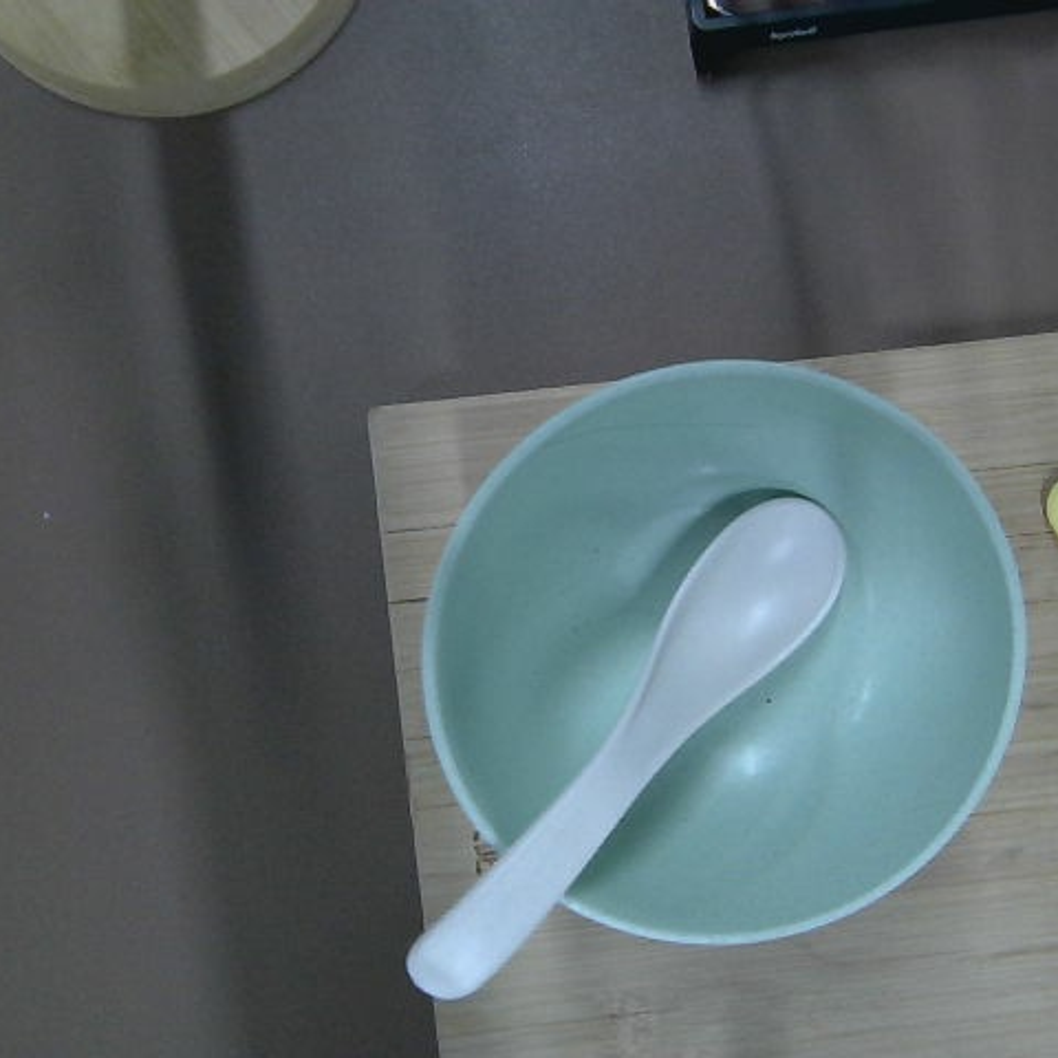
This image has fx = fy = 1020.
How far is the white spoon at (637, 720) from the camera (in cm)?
24.3
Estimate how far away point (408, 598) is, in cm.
33.0
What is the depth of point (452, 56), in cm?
34.3
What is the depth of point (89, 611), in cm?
34.1
